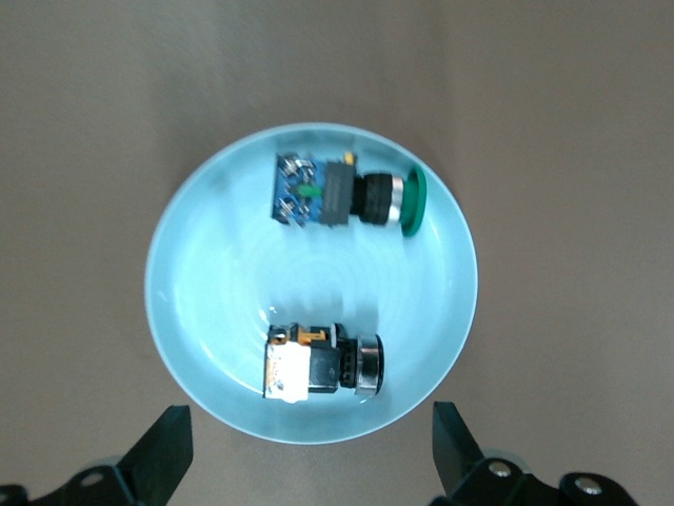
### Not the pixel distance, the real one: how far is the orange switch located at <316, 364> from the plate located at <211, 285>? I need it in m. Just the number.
0.076

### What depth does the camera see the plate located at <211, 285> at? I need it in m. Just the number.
0.237

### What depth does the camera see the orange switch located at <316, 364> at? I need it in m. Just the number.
0.227

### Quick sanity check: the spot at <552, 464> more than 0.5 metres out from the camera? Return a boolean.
False

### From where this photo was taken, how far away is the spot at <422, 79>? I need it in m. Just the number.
0.231

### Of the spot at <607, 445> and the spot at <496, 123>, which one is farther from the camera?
spot at <607, 445>

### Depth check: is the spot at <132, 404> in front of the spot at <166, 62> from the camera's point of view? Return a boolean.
False

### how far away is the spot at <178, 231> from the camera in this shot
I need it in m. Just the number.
0.221

